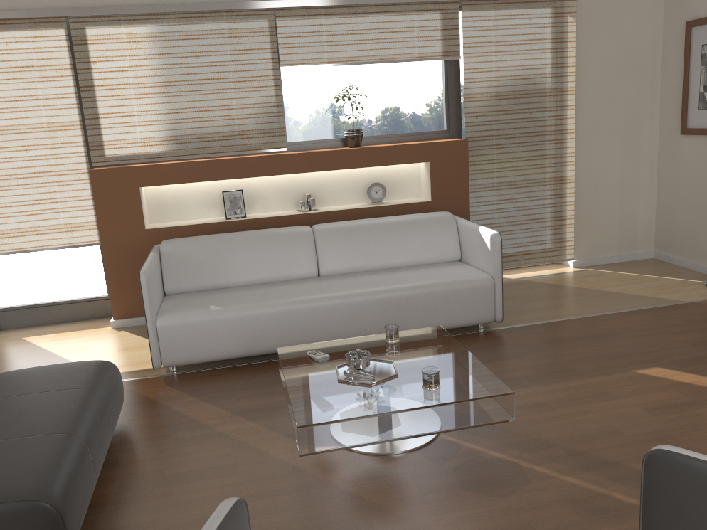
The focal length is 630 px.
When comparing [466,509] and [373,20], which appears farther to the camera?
[373,20]

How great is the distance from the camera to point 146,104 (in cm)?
461

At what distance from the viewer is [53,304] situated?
16.4ft

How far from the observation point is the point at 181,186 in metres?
4.94

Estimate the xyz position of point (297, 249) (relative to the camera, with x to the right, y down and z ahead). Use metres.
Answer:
(-0.39, -0.11, 4.38)

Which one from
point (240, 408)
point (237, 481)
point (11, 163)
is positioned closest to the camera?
point (237, 481)

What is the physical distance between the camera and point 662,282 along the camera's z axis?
4979 mm

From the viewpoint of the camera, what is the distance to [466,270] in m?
4.26

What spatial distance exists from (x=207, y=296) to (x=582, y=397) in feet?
7.67

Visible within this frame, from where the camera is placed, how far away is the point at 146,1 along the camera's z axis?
4.48m

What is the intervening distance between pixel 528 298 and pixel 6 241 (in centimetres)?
391

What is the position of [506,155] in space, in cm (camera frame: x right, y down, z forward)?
(127, -91, 525)

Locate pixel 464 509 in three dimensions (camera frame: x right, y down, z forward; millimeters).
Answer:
(410, 906, 2343)

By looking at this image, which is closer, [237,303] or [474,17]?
[237,303]

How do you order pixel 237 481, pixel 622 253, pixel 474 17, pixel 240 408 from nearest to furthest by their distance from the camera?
1. pixel 237 481
2. pixel 240 408
3. pixel 474 17
4. pixel 622 253

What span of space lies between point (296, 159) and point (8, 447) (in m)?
3.03

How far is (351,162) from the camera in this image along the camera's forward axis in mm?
4919

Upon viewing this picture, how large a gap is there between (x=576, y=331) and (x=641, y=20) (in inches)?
114

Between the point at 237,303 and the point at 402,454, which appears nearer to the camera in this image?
the point at 402,454

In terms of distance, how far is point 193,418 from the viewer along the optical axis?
10.6ft

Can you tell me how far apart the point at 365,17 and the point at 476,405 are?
3332 mm

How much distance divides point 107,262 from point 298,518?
3020mm

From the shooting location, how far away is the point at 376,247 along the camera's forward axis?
14.7 ft
